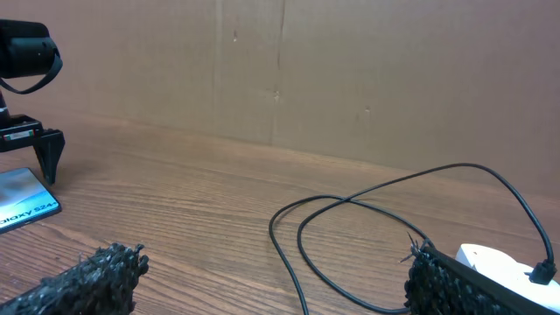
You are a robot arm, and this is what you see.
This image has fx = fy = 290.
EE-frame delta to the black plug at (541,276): 247 mm to the right, 142 mm down and 125 mm forward
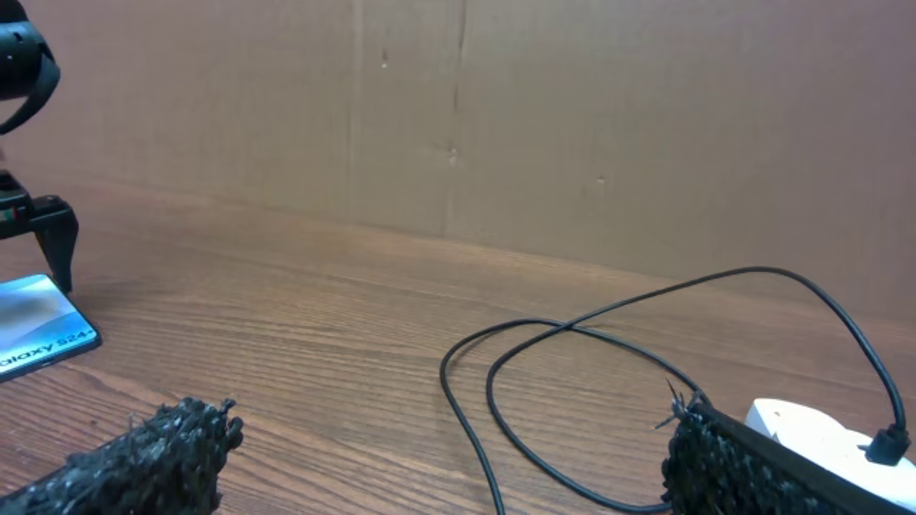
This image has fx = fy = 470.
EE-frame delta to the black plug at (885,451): 247 mm to the right, 142 mm down and 125 mm forward
